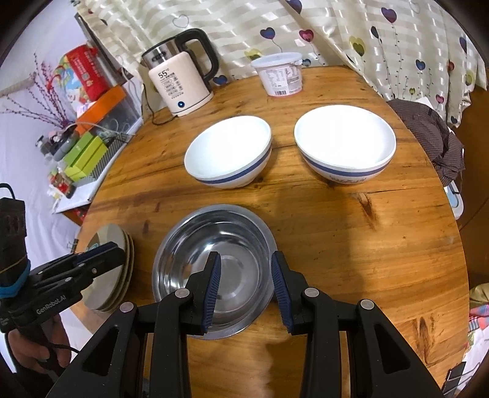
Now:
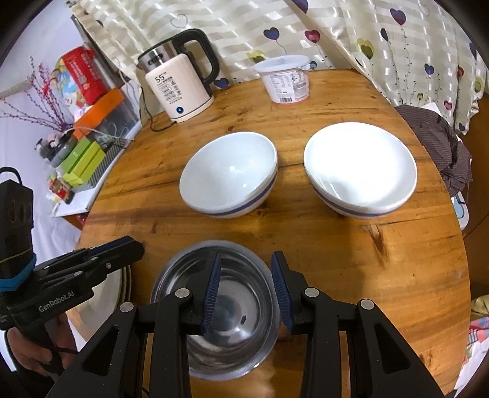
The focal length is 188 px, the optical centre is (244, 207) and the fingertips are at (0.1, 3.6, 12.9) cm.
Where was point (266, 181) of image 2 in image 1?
[261, 152]
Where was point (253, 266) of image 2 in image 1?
[251, 223]
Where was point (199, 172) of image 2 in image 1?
[201, 149]
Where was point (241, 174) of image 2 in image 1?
[239, 148]
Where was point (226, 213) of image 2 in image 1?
[226, 179]
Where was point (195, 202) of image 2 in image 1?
[198, 172]
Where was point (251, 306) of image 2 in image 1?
[251, 268]
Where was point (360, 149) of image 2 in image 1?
[346, 127]
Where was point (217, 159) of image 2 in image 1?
[218, 138]
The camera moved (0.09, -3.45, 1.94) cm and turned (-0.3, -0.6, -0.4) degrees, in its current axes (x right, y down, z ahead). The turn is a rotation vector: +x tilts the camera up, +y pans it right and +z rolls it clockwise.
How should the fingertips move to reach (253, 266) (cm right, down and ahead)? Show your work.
Match in image 1: (251, 223)
Lens distortion: small
With the camera's turn undone = (251, 223) rotated by (0.3, 0.6, 0.4) degrees = (253, 222)
Shift in y = 222 - 266 = -44 px
Pixels from centre = 222 - 207 = 15 px
Depth = (focal length * move down - pixels from centre * move ahead) / shift = (188 * (-3.45) - 15 * 1.94) / (-44) = (-648.6 - 29.1) / (-44) = -677.7 / (-44) = 15.4 cm
Right of the camera = (x - centre x) * depth / focal length = (253 - 244) * 15.4 / 188 = 0.7 cm
Down from the camera = (y - centre y) * depth / focal length = (266 - 207) * 15.4 / 188 = 4.8 cm
Offset = (right, down, depth) - fingertips = (0.7, 4.8, 15.4) - (0.1, 3.6, 12.9) = (0.6, 1.2, 2.5) cm
Would closing now pinch that exact spot? no
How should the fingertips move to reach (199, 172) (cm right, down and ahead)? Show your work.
Match in image 1: (201, 149)
Lens distortion: too large to triangulate
Depth by eye ~ 21.3 cm
Right of the camera ~ -5.3 cm
Down from the camera ~ -4.2 cm
Offset = (right, down, depth) - fingertips = (-5.3, -4.2, 21.3) - (0.1, 3.6, 12.9) = (-5.4, -7.8, 8.4) cm
Would closing now pinch that exact spot? no
